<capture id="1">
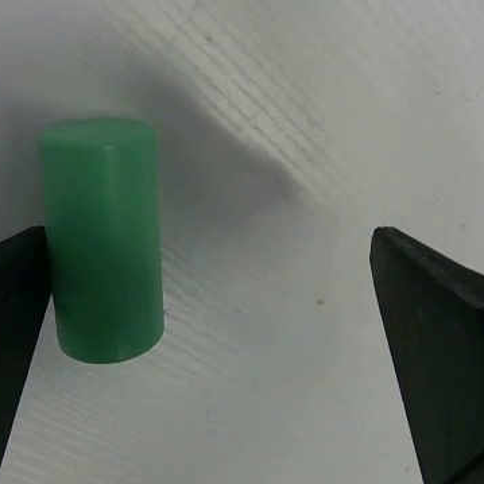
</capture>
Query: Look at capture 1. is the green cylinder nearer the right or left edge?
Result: Left
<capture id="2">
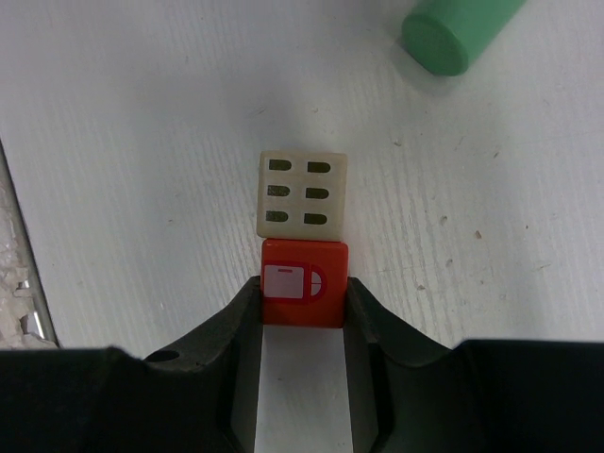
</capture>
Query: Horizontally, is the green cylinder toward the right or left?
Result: Right
